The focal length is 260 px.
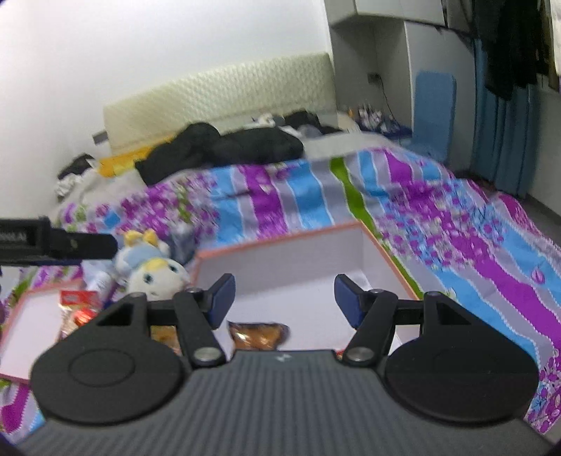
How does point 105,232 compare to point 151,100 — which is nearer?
point 105,232

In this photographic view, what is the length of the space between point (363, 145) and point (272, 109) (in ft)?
3.448

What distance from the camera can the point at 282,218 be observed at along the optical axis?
71.4cm

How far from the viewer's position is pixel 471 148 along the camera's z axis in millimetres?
1788

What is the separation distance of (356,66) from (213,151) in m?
1.549

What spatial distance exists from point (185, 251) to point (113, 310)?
0.566 m

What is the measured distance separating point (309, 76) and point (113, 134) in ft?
5.247

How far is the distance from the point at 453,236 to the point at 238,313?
49.6 centimetres

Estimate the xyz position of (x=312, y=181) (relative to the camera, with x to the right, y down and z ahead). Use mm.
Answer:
(78, -100, 721)

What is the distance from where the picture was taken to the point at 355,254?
0.488 m

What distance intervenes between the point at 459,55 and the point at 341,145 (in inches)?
59.67

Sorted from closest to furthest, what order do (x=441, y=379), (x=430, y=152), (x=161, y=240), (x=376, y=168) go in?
1. (x=441, y=379)
2. (x=161, y=240)
3. (x=376, y=168)
4. (x=430, y=152)

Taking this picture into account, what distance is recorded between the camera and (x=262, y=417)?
0.037 meters

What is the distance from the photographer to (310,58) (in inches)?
66.14

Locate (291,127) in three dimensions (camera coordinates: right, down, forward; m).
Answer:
(0.035, -0.477, 1.338)

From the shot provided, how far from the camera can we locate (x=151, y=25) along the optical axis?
1395 mm

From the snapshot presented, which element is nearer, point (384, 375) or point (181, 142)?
point (384, 375)

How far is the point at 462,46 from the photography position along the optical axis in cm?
132.7

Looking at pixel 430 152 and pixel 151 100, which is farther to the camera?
pixel 151 100

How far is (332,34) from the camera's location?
5.293 feet

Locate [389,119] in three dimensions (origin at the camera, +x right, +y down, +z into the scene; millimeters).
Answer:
(799, -747, 1789)

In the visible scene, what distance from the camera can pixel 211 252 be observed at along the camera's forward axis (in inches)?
17.87

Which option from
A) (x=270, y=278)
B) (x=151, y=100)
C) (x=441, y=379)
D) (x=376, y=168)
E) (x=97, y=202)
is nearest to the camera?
(x=441, y=379)
